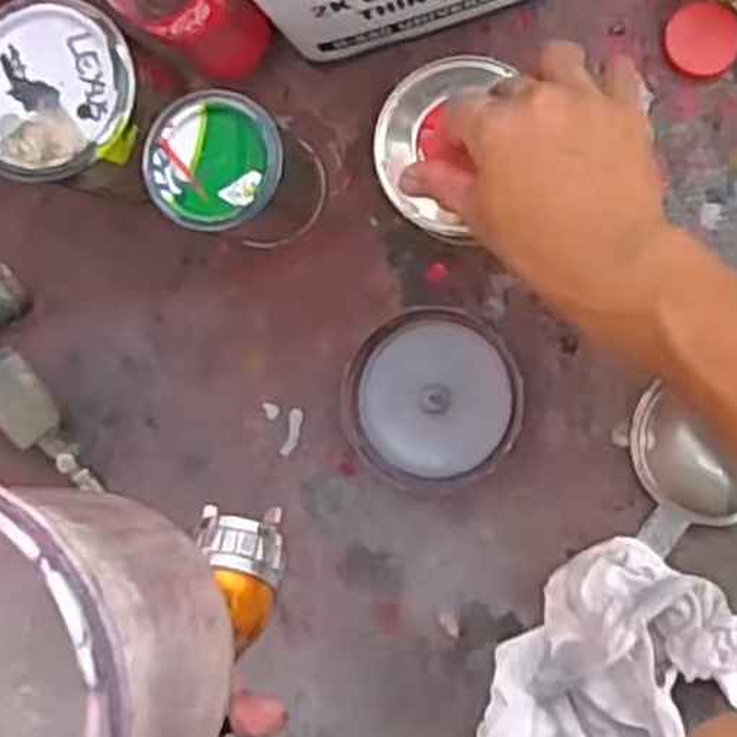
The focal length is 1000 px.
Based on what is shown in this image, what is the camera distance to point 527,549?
607 mm

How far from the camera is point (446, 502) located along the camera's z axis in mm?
612

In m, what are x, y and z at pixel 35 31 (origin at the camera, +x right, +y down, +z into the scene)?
(-0.182, -0.186, 0.550)

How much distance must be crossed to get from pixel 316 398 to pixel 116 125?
0.205 metres

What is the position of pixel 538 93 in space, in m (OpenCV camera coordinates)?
(0.077, -0.124, 0.437)

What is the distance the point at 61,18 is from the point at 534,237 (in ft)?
0.983

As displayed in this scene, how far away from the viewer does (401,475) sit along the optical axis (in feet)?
1.962

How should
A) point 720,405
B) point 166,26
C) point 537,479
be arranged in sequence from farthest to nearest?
point 537,479 → point 166,26 → point 720,405

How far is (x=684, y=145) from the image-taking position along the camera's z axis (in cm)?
58.8

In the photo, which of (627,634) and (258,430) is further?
(258,430)

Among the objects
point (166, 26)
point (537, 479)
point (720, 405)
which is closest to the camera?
point (720, 405)

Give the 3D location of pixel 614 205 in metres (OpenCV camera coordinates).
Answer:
(0.107, -0.071, 0.421)

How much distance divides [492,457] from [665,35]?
276 mm

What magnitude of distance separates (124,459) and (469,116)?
0.340 m

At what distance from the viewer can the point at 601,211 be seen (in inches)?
16.56

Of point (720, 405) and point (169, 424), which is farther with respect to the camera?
point (169, 424)

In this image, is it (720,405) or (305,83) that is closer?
(720,405)

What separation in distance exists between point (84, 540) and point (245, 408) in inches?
16.44

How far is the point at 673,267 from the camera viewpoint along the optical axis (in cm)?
39.0

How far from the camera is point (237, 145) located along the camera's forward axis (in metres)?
0.547

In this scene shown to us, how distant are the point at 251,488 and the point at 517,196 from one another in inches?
11.40

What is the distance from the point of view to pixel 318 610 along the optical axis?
0.640 meters

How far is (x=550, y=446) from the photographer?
0.601m
